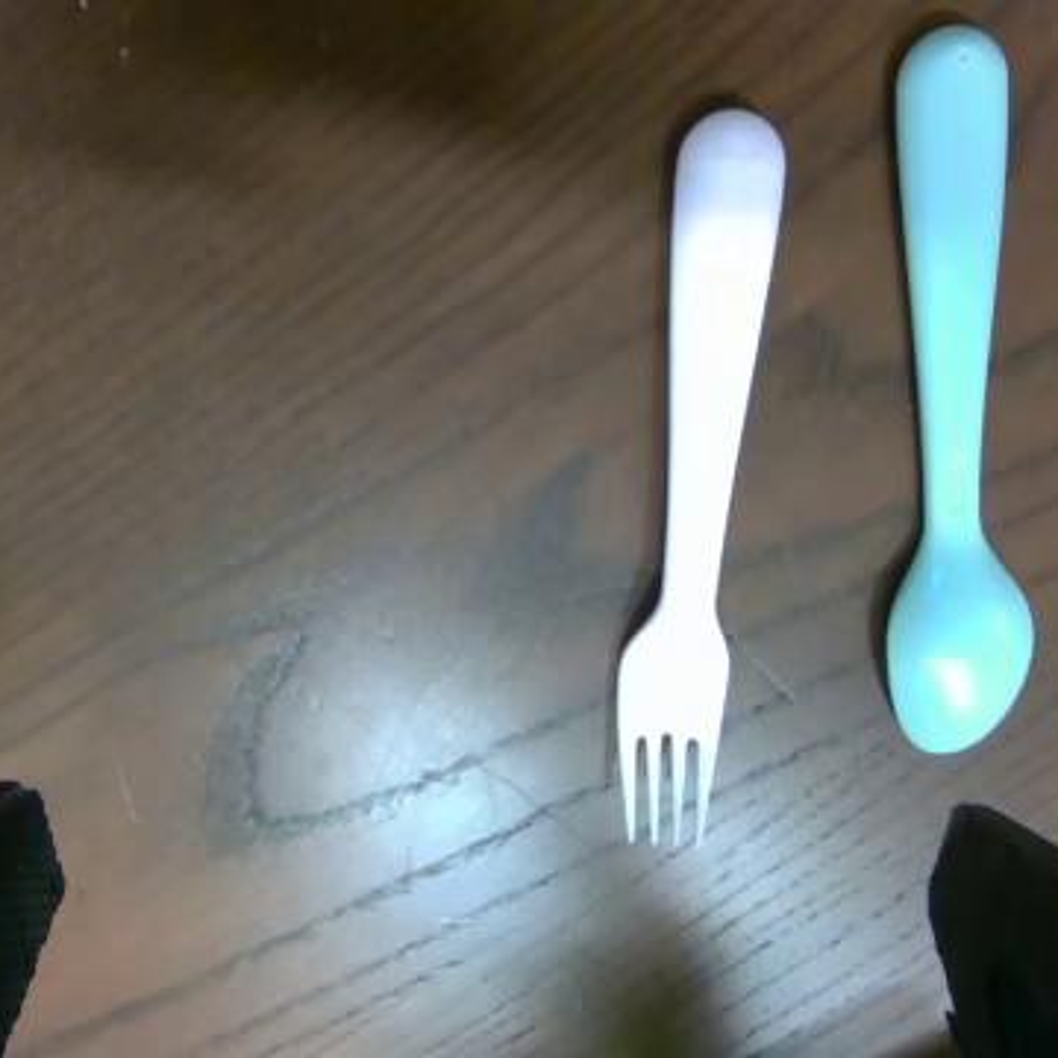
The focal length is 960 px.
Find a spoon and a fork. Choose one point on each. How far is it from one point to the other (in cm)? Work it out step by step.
Spoon: pixel (962, 630), depth: about 21.0 cm
Fork: pixel (727, 201), depth: about 18.9 cm
Difference in the image plane: about 10.5 cm
Depth difference = 21.0 - 18.9 = 2.1 cm
Distance = sqrt(difference in the image plane^2 + depth difference^2) = sqrt(10.5^2 + 2.1^2) = 10.7 cm
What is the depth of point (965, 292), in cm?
19.6
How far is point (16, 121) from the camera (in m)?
0.191
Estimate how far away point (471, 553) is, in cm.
21.5
